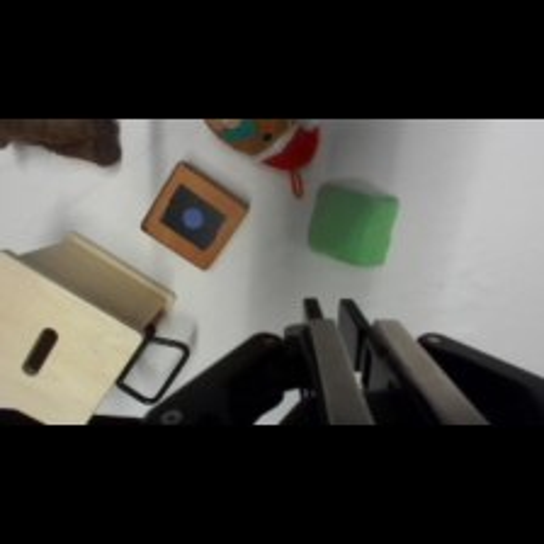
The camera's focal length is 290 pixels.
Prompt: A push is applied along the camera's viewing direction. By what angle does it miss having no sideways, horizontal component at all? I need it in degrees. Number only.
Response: 16

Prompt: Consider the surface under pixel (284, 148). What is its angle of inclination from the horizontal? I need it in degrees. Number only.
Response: 30

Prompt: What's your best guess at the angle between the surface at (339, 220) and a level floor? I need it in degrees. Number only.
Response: 29

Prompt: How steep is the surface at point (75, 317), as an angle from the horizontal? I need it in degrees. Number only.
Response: 1

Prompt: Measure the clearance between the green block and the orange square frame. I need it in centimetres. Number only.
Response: 7.5

